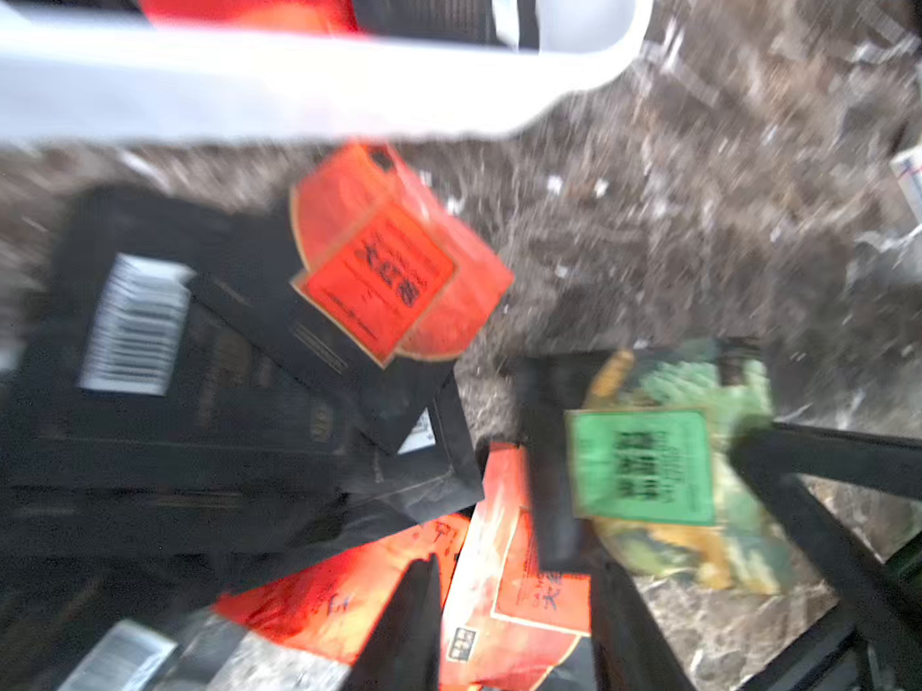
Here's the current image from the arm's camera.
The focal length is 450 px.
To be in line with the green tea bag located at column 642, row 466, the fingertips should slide 3.7 cm to the right.
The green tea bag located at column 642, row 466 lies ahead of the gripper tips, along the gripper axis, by 4.7 cm.
